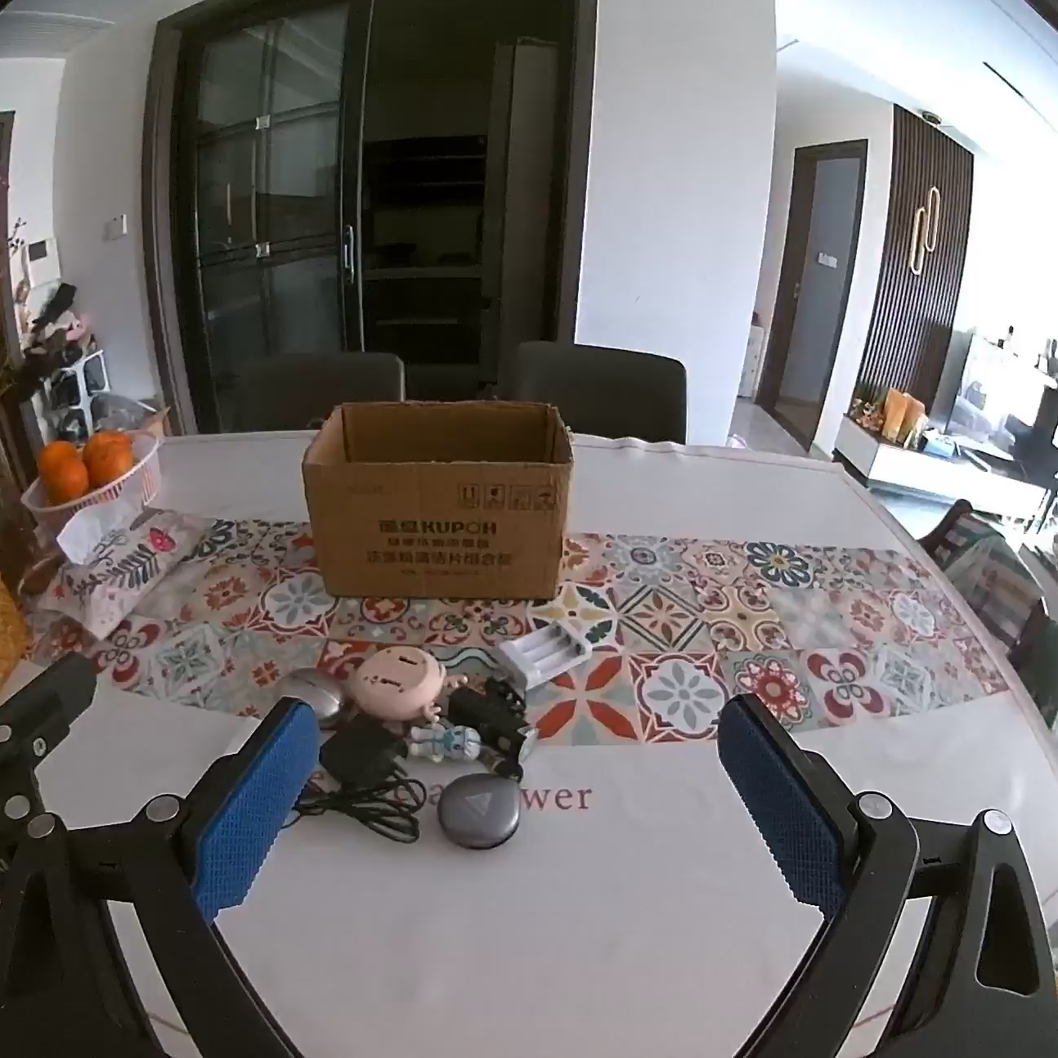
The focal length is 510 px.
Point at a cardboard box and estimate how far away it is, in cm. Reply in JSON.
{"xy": [425, 499], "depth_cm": 41.0}
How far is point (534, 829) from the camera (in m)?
0.308
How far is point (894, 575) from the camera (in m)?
0.558
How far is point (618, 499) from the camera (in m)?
0.667
